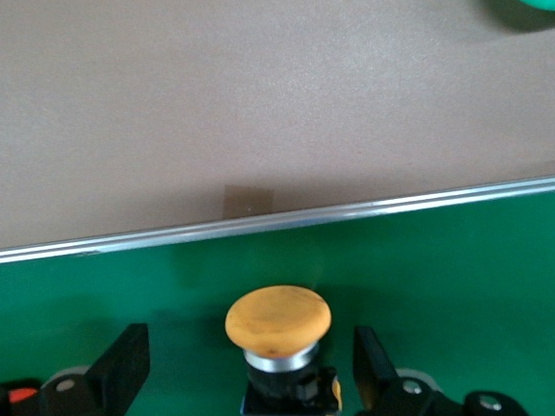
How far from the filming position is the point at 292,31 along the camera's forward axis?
0.664 feet

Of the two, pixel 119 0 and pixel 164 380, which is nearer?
pixel 164 380

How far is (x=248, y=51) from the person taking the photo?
0.207m

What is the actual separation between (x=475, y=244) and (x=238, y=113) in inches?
5.50

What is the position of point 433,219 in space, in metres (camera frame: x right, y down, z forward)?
(0.062, 0.005, 0.147)

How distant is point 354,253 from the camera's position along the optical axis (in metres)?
0.152

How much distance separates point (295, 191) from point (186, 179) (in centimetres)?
6.6

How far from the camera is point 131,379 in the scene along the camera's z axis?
13.4cm

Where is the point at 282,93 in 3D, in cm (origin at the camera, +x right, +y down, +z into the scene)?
(0.3, -6.5, 20.9)

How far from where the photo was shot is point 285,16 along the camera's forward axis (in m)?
0.201

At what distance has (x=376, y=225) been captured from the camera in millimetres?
149

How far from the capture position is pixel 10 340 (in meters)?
0.173

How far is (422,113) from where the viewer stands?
0.204m

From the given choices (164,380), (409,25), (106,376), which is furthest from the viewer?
(409,25)

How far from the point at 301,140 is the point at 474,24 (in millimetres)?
109

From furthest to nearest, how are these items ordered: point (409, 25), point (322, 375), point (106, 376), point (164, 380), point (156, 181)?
1. point (156, 181)
2. point (409, 25)
3. point (164, 380)
4. point (322, 375)
5. point (106, 376)

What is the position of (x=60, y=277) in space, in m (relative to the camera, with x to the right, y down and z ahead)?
(-0.096, 0.031, 0.165)

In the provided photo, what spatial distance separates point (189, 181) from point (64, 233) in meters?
0.092

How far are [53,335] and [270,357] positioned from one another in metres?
0.106

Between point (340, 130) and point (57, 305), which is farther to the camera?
point (340, 130)

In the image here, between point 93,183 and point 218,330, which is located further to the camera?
point 93,183

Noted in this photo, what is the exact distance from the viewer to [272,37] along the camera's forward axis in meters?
0.204

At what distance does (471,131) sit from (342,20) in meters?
0.093
